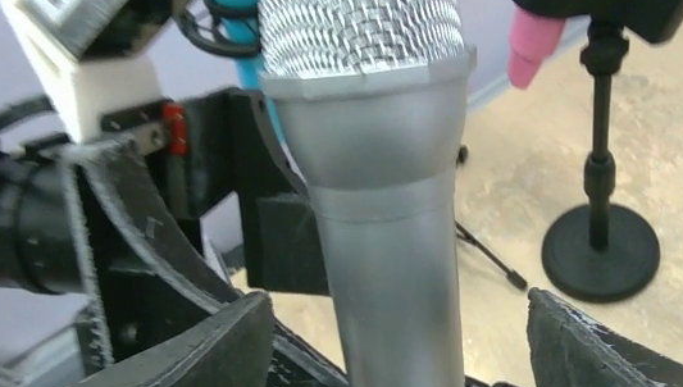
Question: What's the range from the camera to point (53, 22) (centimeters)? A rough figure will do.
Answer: Around 18 centimeters.

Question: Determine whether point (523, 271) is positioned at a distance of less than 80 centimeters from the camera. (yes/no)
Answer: Yes.

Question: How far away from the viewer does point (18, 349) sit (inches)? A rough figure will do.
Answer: It's roughly 28 inches from the lens.

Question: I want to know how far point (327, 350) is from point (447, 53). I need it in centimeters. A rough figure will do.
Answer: roughly 50 centimeters

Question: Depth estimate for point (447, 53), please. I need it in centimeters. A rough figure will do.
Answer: Around 12 centimeters.

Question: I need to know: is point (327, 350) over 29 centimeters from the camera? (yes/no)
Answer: Yes.

